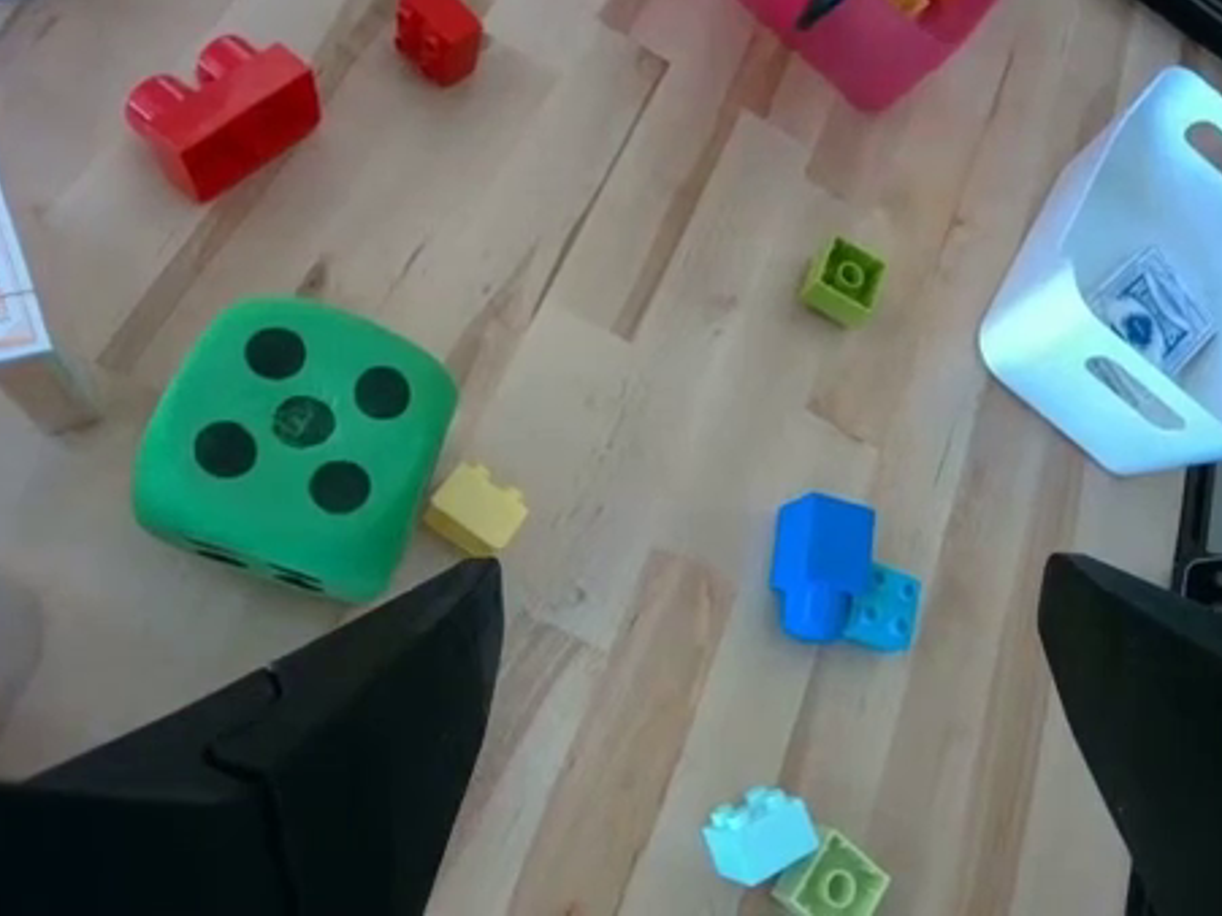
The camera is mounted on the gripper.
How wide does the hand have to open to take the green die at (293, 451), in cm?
7.8
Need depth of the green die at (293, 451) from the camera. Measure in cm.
25.9
